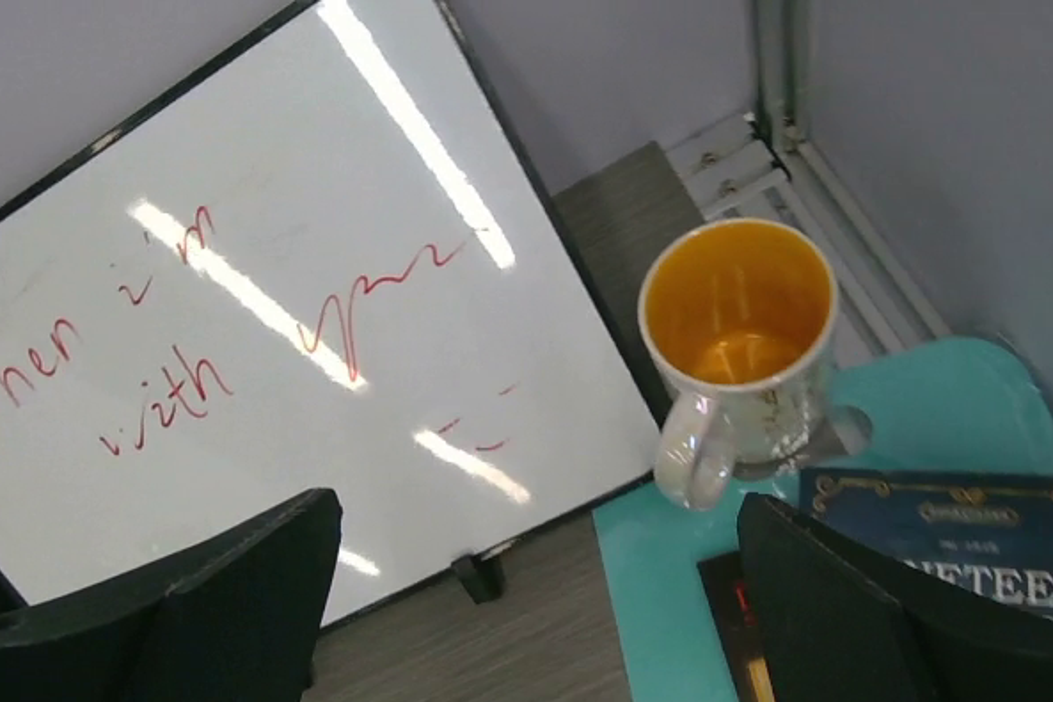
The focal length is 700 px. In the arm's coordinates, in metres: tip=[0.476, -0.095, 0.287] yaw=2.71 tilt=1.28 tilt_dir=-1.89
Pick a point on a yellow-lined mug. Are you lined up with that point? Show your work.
Yellow-lined mug: pixel (741, 294)
Going straight down, the gripper lands at: (703, 631)
Gap right in the image ≈ 0.042 m
Gap up in the image ≈ 0.166 m
Image right, in the arm's axes = (cos(yaw), sin(yaw)) = (cos(2.71), sin(2.71)) = (-0.908, 0.418)
Image up, in the arm's axes = (-sin(yaw), cos(yaw)) = (-0.418, -0.908)
Move = gap right · image right + gap up · image up = 0.042 · (-0.908, 0.418) + 0.166 · (-0.418, -0.908) = (-0.108, -0.133) m
Goal = tip + move = (0.476, -0.095) + (-0.108, -0.133) = (0.368, -0.228) m
Distance to move = √((-0.108)² + (-0.133)²) = 0.171 m
Lined up (within 0.02 m)? 0.171 ≥ 0.02, so no
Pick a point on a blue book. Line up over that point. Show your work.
Blue book: pixel (1025, 542)
Going straight down, the gripper lands at: (703, 631)
Gap right in the image ≈ 0.149 m
Gap up in the image ≈ 0.028 m
Image right, in the arm's axes = (cos(yaw), sin(yaw)) = (cos(2.71), sin(2.71)) = (-0.908, 0.418)
Image up, in the arm's axes = (-sin(yaw), cos(yaw)) = (-0.418, -0.908)
Move = gap right · image right + gap up · image up = 0.149 · (-0.908, 0.418) + 0.028 · (-0.418, -0.908) = (-0.147, 0.037) m
Goal = tip + move = (0.476, -0.095) + (-0.147, 0.037) = (0.329, -0.058) m
Distance to move = √((-0.147)² + 0.037²) = 0.152 m
Lined up already (within 0.02 m)? 0.152 ≥ 0.02, so no
